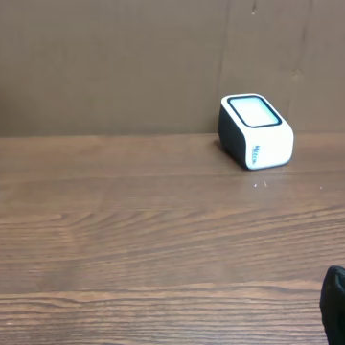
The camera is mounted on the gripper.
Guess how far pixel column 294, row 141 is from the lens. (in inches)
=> approximately 24.2 inches
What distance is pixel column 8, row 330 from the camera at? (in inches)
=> approximately 9.9 inches
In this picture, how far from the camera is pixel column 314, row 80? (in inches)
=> approximately 24.2 inches
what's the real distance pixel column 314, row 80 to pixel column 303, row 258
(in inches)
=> approximately 15.9 inches
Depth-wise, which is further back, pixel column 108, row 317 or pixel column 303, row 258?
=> pixel column 303, row 258
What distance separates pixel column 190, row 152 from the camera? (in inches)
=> approximately 22.0 inches
